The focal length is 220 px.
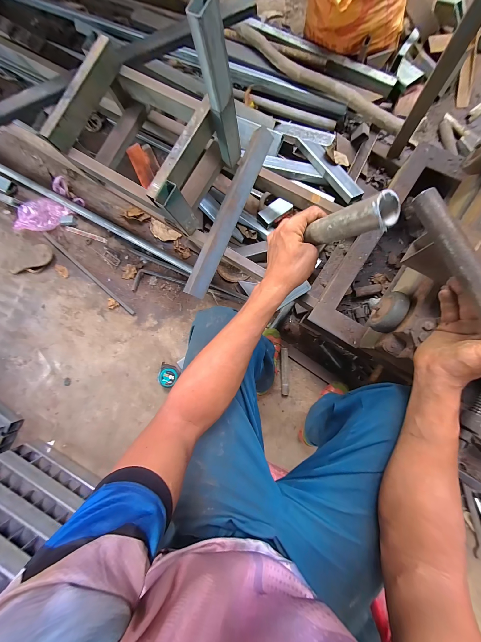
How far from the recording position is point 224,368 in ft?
1.04

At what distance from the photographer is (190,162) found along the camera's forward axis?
56.6 centimetres

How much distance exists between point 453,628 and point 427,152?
927mm

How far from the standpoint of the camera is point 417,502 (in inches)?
10.63

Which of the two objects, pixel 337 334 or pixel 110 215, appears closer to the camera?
pixel 337 334

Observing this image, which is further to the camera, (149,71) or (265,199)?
(149,71)

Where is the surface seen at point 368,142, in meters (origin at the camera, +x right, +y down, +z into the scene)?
(0.457, -0.636, 0.788)

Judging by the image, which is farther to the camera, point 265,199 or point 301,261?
point 265,199

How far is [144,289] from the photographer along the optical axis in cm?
92.3

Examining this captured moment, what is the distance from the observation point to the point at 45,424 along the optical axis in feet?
3.09

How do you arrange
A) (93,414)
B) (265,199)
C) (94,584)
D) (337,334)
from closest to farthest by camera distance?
(94,584), (337,334), (265,199), (93,414)

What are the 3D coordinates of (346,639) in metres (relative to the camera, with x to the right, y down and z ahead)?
(0.100, 0.302, 0.209)

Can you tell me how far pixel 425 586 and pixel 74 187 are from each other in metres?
1.55

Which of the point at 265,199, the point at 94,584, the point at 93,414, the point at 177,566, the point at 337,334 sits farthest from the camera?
the point at 93,414

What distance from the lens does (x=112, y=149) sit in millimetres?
706

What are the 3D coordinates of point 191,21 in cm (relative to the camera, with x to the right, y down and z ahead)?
(-8.4, -51.4, 37.9)

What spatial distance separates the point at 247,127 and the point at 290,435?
45.53 inches

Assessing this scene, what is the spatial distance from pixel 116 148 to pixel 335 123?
80.3 centimetres

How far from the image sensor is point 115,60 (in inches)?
24.89

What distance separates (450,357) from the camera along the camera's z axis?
26.4 cm

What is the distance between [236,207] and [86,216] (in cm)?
73.0

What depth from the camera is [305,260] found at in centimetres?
29.5

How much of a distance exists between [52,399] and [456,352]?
1325 mm
